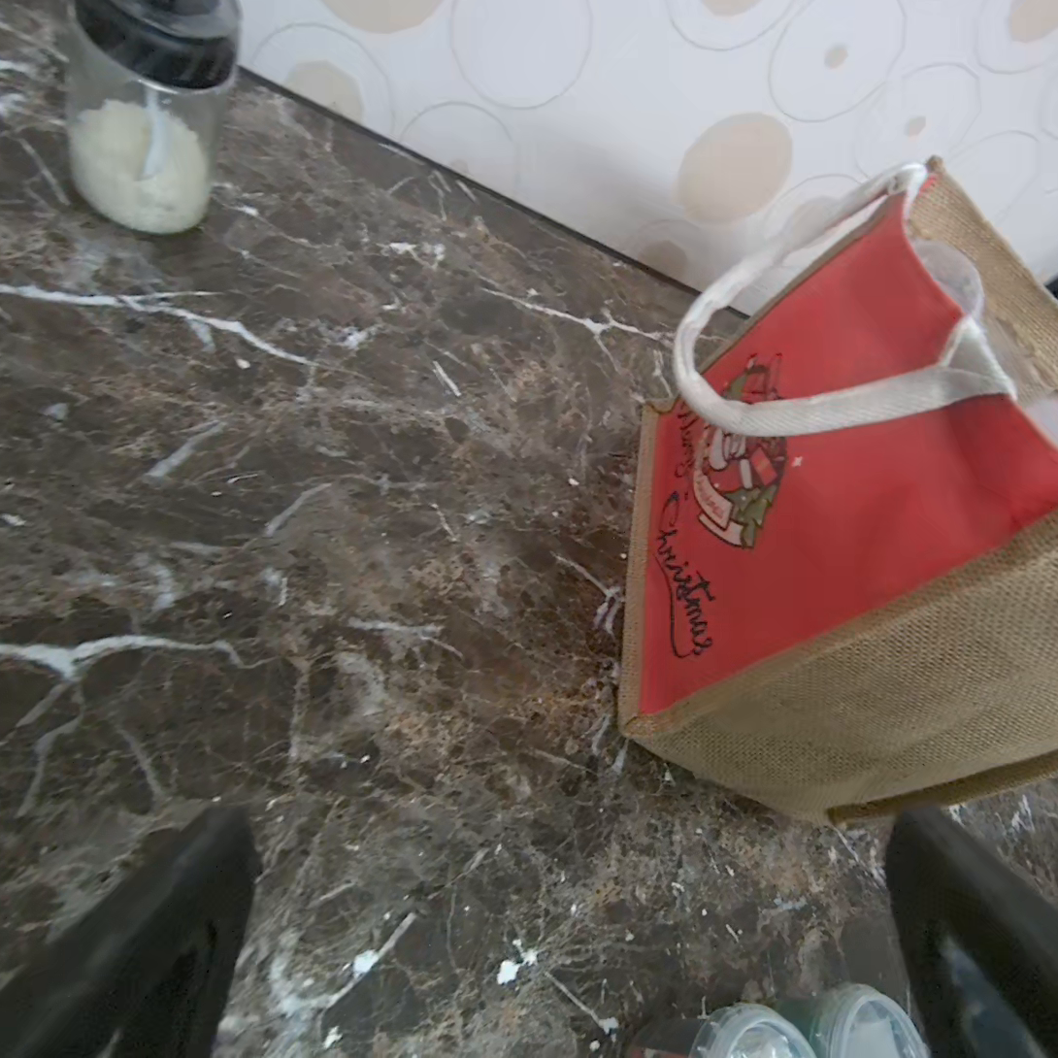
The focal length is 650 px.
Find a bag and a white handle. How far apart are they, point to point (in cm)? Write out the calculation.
Bag: pixel (915, 627), depth ≈ 26.3 cm
White handle: pixel (967, 372), depth ≈ 24.5 cm
Gap in the image plane ≈ 9.4 cm
Depth gap = 26.3 − 24.5 = 1.8 cm
Straight-line distance = √(gap in the image plane² + depth gap²) = √(9.4² + 1.8²) = 9.6 cm
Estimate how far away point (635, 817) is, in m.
0.35
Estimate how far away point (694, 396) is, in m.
0.33
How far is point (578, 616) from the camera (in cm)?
38.7
